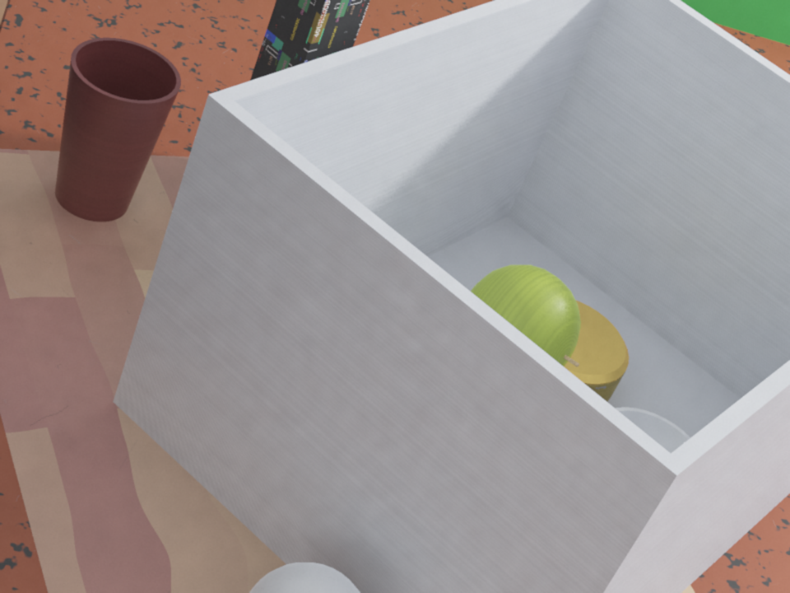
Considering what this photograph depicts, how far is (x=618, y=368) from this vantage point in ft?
3.518

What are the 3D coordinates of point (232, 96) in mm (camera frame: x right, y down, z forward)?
(-82, -101, 827)

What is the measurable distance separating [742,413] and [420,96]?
0.317m

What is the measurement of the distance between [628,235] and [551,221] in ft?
0.212

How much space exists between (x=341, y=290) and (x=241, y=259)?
2.62 inches

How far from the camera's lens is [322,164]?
94.3cm

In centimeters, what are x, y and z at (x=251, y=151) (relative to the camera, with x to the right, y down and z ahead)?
(-7.1, -7.2, 81.5)

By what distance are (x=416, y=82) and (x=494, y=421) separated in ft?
0.895

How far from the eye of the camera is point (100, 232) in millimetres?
1064

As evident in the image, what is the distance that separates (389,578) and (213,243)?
0.646 feet

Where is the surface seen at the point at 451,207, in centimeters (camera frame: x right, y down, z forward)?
(3.9, -6.2, 113.3)

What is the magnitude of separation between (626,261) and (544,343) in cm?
20.7

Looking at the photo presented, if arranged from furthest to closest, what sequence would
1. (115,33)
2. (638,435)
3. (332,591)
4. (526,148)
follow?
1. (115,33)
2. (526,148)
3. (332,591)
4. (638,435)

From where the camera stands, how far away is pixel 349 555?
86.7cm

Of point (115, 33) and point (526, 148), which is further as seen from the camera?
point (115, 33)

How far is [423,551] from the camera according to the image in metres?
0.831

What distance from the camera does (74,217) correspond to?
42.00 inches

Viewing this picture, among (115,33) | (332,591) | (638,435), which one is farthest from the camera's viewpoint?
(115,33)

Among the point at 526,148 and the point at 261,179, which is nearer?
the point at 261,179

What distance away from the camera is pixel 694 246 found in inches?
44.69

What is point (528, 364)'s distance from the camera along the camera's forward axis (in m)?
0.748

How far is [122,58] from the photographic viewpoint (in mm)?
1056

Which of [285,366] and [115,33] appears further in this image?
[115,33]
